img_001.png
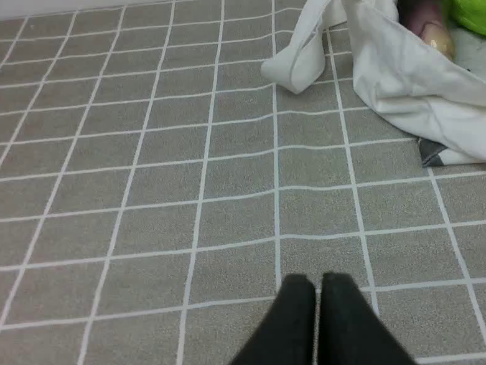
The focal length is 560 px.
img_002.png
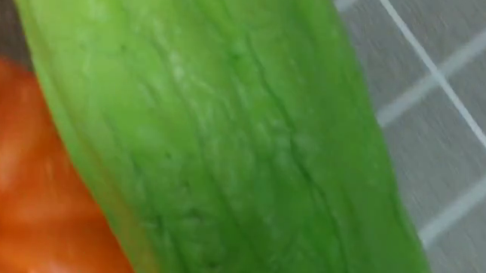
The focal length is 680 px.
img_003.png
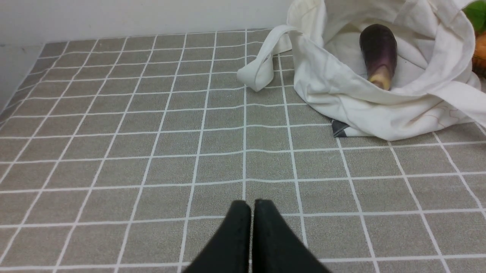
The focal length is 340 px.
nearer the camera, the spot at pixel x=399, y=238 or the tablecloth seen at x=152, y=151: spot at pixel x=399, y=238
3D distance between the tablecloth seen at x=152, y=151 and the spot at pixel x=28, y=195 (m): 0.117
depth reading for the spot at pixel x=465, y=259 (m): 0.246
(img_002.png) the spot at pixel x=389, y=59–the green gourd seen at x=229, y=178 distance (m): 0.171
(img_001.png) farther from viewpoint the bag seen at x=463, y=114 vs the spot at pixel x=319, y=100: spot at pixel x=319, y=100
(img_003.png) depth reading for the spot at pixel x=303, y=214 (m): 0.282
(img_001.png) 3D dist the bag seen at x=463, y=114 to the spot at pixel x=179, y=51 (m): 0.256
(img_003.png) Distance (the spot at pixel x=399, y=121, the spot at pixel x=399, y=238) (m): 0.113
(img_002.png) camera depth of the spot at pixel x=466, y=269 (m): 0.236
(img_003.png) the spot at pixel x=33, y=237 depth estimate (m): 0.281
